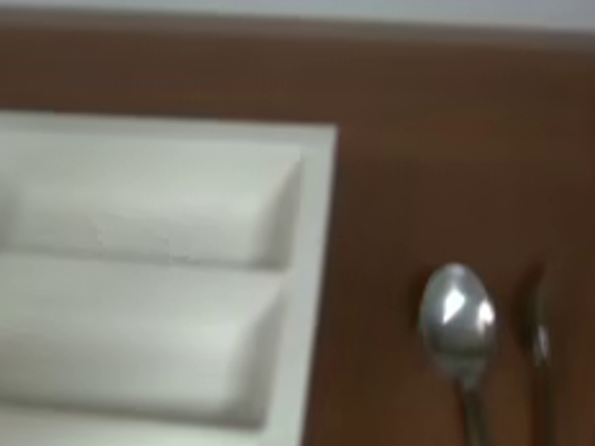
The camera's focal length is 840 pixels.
How far are the surface at (x=193, y=65) and the surface at (x=450, y=247) from each other?
Answer: Around 26.1 cm, point to point.
Which is farther away in this picture, the surface at (x=116, y=49) or the surface at (x=175, y=244)?
Answer: My answer is the surface at (x=116, y=49).
distance from the surface at (x=350, y=408) to the surface at (x=62, y=398)?
Answer: Roughly 17.0 cm.
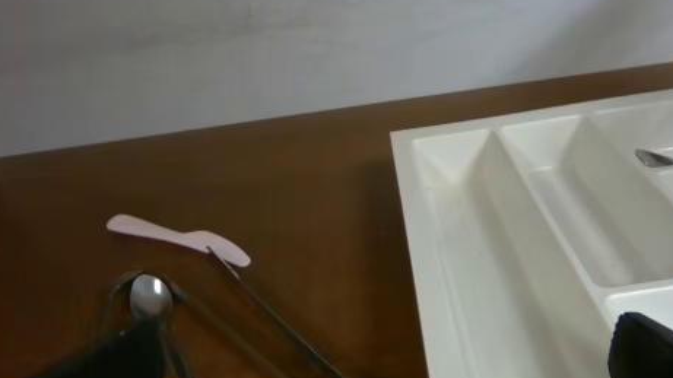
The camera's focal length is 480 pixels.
How far are the surface at (x=634, y=83) and the surface at (x=32, y=248) from each other?
Answer: Around 67.3 cm, point to point.
Which is farther away in this picture, the surface at (x=245, y=356) or the surface at (x=32, y=248)?
Answer: My answer is the surface at (x=32, y=248).
distance from the surface at (x=383, y=302) to the surface at (x=494, y=15)?
Answer: Roughly 39.6 cm.
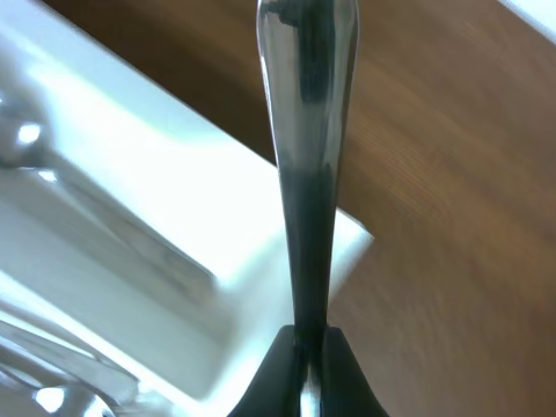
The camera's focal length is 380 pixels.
How far are the surface at (x=119, y=88) and the surface at (x=97, y=392) from each other?
Answer: Around 17.5 cm, point to point.
Which is farther away in this picture, the surface at (x=119, y=88) or the surface at (x=268, y=159)?
Answer: My answer is the surface at (x=268, y=159).
distance from the surface at (x=196, y=42) to the surface at (x=269, y=357)?
Answer: Roughly 21.9 cm.
